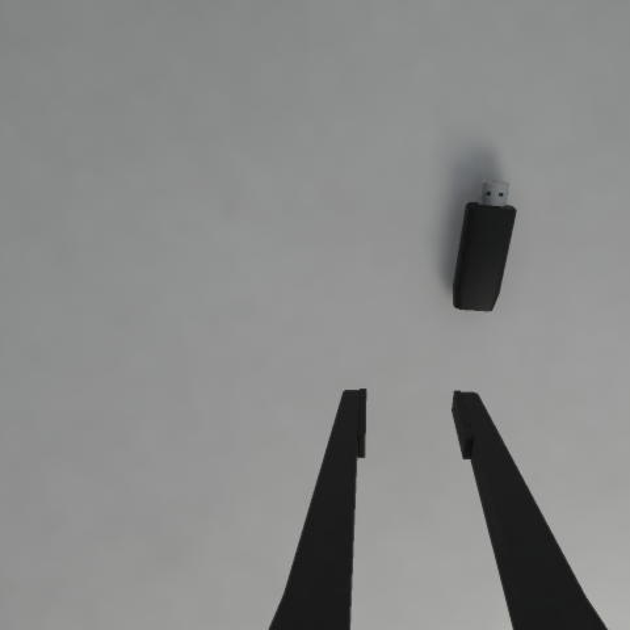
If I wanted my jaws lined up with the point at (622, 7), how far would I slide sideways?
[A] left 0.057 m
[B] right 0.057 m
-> B
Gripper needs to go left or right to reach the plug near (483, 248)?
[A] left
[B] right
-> B
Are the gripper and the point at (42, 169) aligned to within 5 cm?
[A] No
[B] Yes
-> A
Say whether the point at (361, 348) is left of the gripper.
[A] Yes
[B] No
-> A
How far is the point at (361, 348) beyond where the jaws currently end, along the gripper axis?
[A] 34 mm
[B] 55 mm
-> B
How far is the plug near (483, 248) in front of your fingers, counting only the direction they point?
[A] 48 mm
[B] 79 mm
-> A
